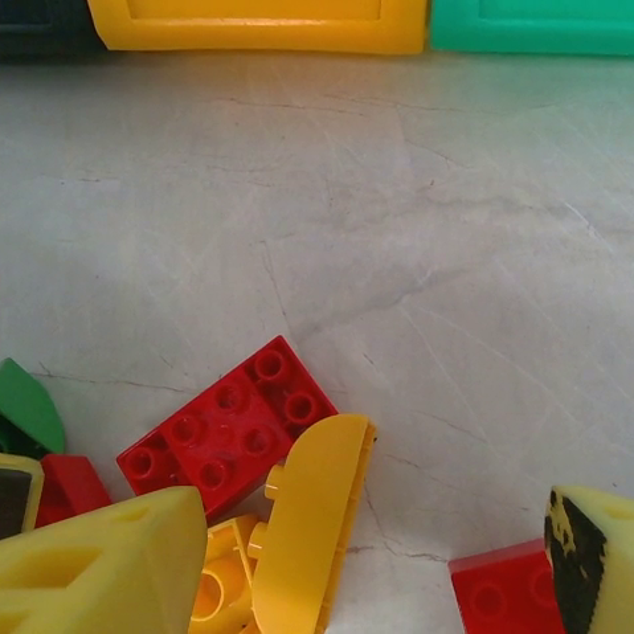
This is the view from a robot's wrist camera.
The lateral shift required before the jaws line up with the red lego @ [220, 445] is 1.8 inches to the left.
Relative to the gripper, the green lego @ [3, 412] is on the left.
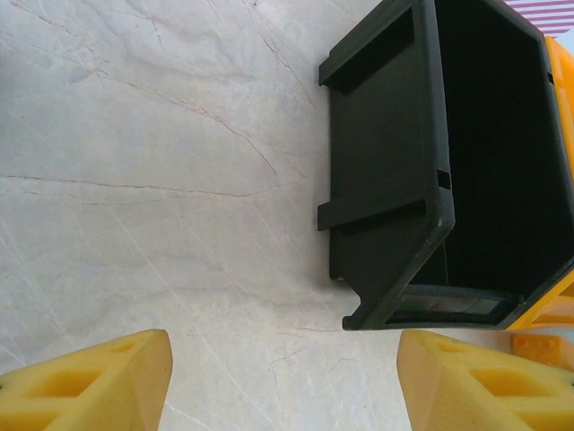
The lateral shift required before the jaws line up with the black container @ [447, 215] is 2.3 inches to the right.
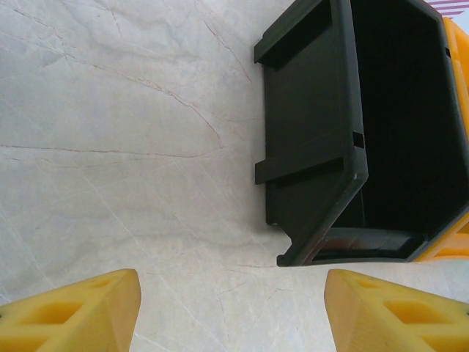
The lateral shift required before the jaws line up with the black container @ [363, 168] is 2.3 inches to the right.
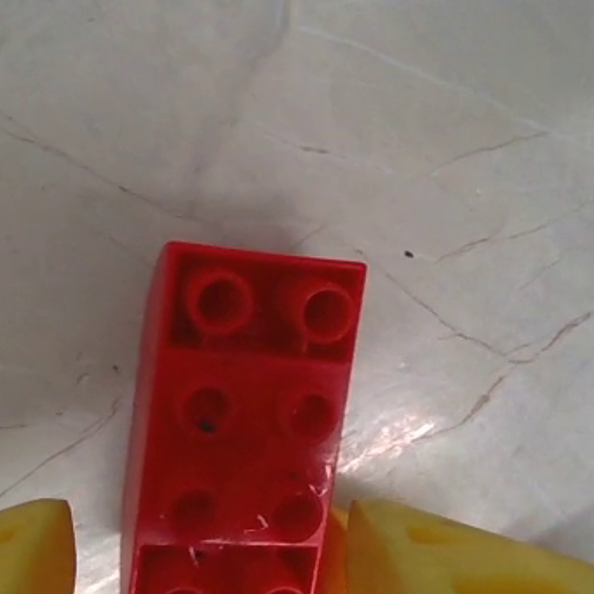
The lateral shift required before the jaws line up with the red lego @ [248, 330] is 0.2 inches to the right.
